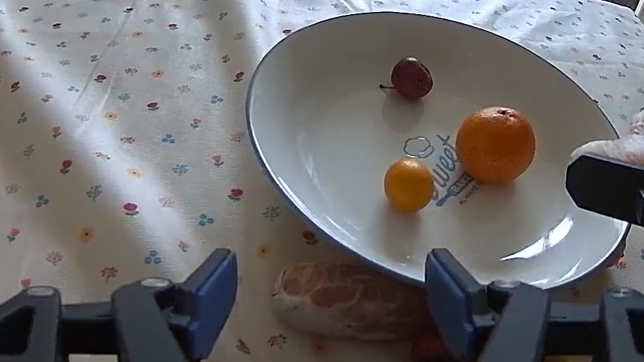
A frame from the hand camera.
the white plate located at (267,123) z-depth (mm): 245
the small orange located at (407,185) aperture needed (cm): 2.4
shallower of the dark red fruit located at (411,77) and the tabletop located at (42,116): tabletop
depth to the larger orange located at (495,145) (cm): 25.8
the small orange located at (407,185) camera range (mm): 242
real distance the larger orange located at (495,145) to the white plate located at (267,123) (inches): 4.5
